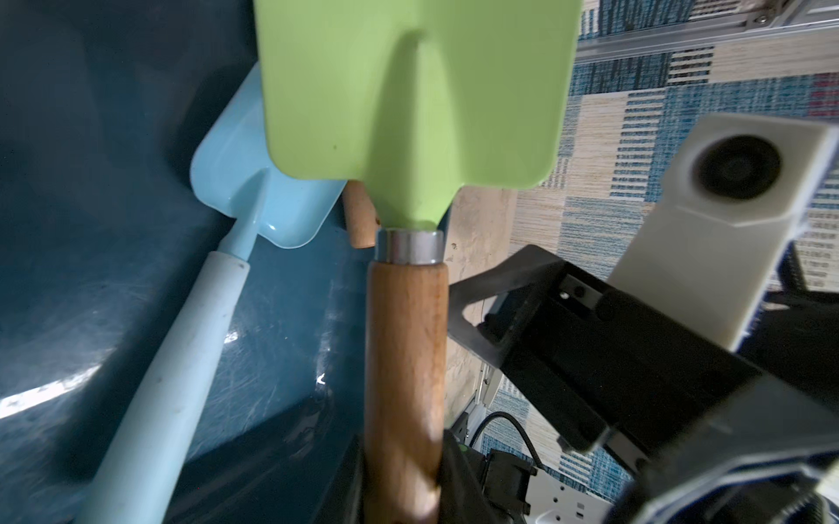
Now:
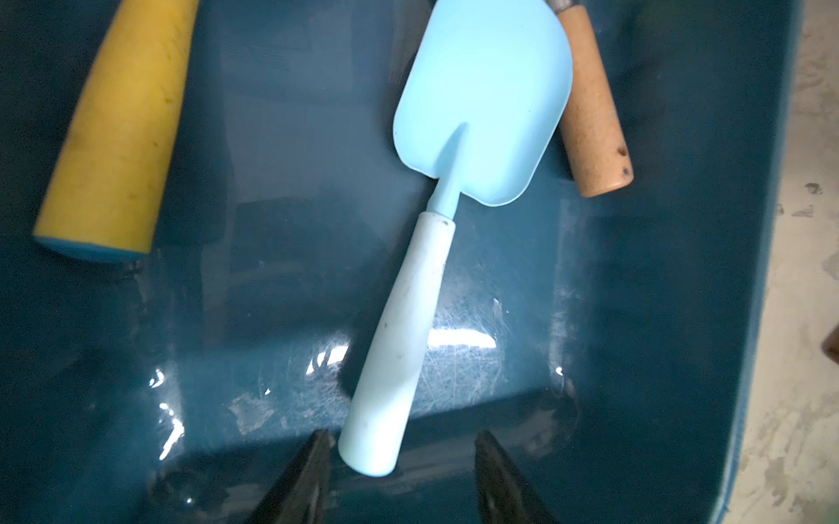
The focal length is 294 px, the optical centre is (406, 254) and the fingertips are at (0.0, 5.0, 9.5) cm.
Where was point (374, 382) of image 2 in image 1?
[138, 449]
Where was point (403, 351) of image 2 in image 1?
[182, 404]
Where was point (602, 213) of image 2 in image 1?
[362, 258]
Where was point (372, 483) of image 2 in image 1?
out of view
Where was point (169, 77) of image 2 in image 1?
out of view
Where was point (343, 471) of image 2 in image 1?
out of view
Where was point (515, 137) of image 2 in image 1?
[308, 194]
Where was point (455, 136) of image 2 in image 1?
[255, 182]
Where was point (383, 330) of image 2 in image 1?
[156, 385]
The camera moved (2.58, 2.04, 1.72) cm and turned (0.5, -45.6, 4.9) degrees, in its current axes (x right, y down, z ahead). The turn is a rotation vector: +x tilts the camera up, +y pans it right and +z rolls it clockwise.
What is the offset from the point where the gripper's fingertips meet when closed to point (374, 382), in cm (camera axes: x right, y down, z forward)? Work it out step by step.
Match in image 1: (138, 449)
Lens distortion: small
Without the rotation = (138, 449) rotated by (-0.5, 45.6, -4.9) degrees = (434, 412)
Parallax in x = 434 - 374 = 60 px
Pixels from centre = 434 - 406 = 28 px
Depth = (focal length * move right - pixels from centre * move ahead) / parallax = (294 * 2.58 - 28 * 1.72) / 60 = (758.52 - 48.16) / 60 = 710.36 / 60 = 11.8 cm
Right of the camera ≈ -1.3 cm
Down from the camera ≈ 4.8 cm
Offset = (right, down, depth) - fingertips = (-1.3, 4.8, 11.8) - (0.0, 5.0, 9.5) = (-1.3, -0.2, 2.3) cm
If I closed now, would that point be between the fingertips? no
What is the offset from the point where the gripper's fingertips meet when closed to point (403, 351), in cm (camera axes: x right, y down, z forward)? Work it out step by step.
Match in image 1: (182, 404)
Lens distortion: small
Without the rotation = (182, 404) rotated by (-0.5, 45.6, -4.9) degrees = (459, 385)
Parallax in x = 459 - 403 = 56 px
Pixels from centre = 459 - 406 = 53 px
Depth = (focal length * move right - pixels from centre * move ahead) / parallax = (294 * 2.58 - 53 * 1.72) / 56 = (758.52 - 91.16) / 56 = 667.36 / 56 = 11.9 cm
Right of the camera ≈ -0.1 cm
Down from the camera ≈ 3.7 cm
Offset = (right, down, depth) - fingertips = (-0.1, 3.7, 11.9) - (0.0, 5.0, 9.5) = (-0.1, -1.3, 2.4) cm
If I closed now, would that point be between the fingertips? no
